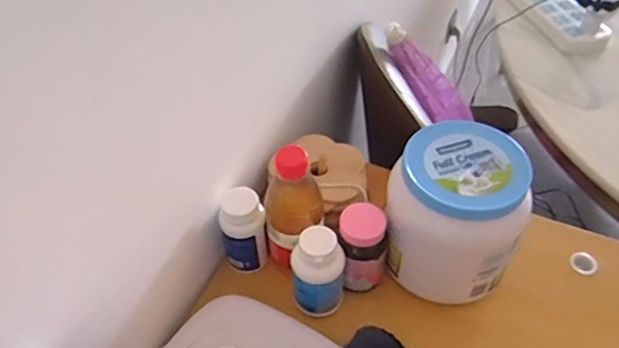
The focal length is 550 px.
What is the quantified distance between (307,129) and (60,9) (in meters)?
0.597

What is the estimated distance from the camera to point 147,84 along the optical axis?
1.199m

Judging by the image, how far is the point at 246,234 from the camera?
0.590 m

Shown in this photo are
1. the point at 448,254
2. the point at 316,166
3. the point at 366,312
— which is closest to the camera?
the point at 448,254

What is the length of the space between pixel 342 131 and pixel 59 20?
0.652 meters

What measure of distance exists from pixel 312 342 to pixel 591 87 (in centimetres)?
72.2

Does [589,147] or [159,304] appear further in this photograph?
[589,147]

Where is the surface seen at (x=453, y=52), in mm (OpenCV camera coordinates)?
(527, -444, 1999)

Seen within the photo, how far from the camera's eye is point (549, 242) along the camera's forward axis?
2.202 feet

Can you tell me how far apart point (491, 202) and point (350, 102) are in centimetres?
46.7

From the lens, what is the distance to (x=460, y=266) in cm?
54.8

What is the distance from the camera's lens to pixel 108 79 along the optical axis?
1.181m

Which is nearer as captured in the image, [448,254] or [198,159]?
[448,254]

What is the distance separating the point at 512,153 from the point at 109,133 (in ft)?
3.033

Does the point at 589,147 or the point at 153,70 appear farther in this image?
the point at 153,70

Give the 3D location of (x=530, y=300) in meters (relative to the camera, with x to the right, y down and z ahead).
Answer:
(0.253, 0.145, 0.628)

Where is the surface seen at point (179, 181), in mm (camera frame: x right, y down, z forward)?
(-299, 17, 1255)

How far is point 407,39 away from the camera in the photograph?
805mm

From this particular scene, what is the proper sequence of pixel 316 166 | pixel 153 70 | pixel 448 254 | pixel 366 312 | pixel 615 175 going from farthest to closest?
pixel 153 70 → pixel 615 175 → pixel 316 166 → pixel 366 312 → pixel 448 254

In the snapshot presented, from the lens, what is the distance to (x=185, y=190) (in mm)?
1267

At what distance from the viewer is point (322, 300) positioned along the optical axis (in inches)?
22.82

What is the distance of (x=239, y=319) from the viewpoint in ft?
1.844

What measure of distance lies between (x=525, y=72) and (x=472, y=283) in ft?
1.900
